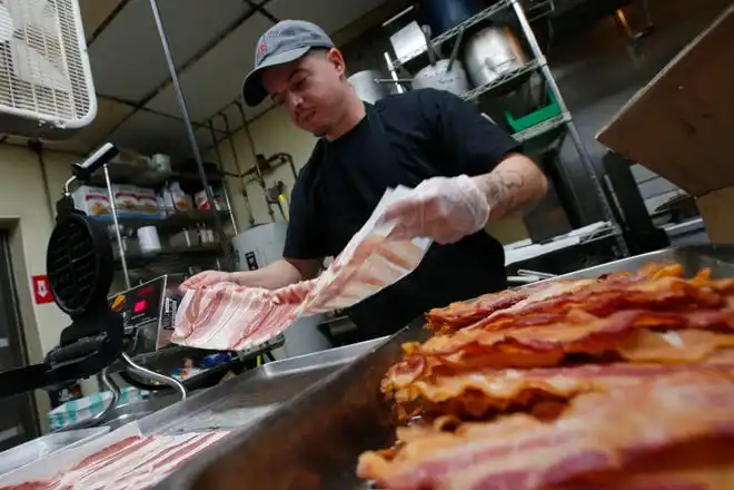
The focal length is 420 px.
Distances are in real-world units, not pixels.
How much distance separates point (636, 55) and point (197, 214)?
3.20 metres

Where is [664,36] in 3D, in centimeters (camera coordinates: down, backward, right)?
(-112, -227, 160)

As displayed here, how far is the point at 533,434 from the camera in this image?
0.95 ft

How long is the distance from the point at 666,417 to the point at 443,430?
0.57 ft

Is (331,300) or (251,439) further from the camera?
(331,300)

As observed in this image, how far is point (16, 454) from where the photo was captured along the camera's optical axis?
831 mm

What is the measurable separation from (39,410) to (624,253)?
337 cm

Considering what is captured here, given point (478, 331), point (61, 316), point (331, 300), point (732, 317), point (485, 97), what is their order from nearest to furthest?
point (732, 317), point (478, 331), point (331, 300), point (485, 97), point (61, 316)

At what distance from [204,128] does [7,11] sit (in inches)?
110

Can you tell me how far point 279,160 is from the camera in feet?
11.5

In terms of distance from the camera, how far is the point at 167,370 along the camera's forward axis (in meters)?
2.56

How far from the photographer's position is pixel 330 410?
48 centimetres

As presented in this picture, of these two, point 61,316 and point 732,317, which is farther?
point 61,316

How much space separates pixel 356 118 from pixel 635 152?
0.76 meters

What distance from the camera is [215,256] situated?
3666mm

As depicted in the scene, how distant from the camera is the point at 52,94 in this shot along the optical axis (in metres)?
0.97

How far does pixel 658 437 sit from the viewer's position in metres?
0.24

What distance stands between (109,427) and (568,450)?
96 centimetres

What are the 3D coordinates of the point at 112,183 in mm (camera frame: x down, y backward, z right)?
(-452, -3088, -1863)

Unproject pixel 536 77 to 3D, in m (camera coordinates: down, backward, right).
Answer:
(-0.85, -2.15, 0.86)

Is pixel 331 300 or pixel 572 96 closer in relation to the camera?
pixel 331 300

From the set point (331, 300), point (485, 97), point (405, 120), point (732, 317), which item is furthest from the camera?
point (485, 97)

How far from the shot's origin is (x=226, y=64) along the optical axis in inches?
112
